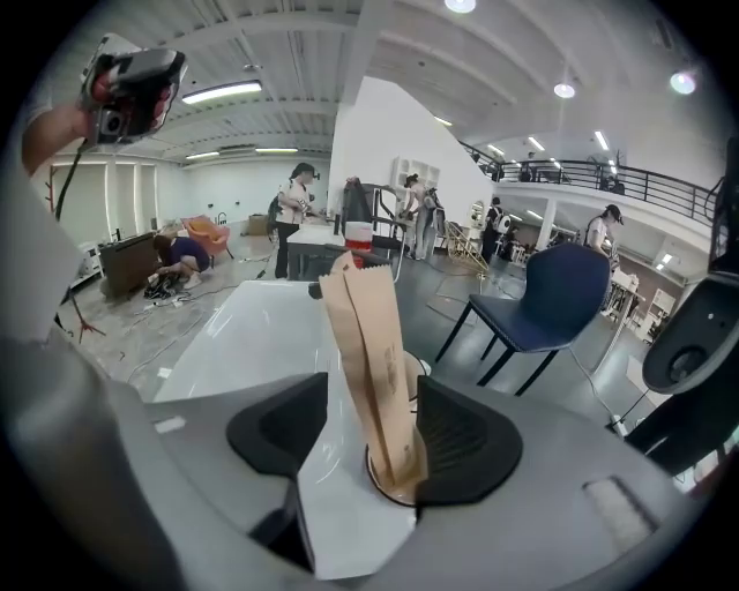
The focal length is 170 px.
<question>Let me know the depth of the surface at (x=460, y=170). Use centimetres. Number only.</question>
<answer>338.4</answer>
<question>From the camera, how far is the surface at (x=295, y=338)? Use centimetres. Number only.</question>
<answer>35.5</answer>
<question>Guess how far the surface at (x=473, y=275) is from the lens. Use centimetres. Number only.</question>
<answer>271.9</answer>
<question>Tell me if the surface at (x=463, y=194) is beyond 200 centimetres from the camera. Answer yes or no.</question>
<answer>Yes.</answer>
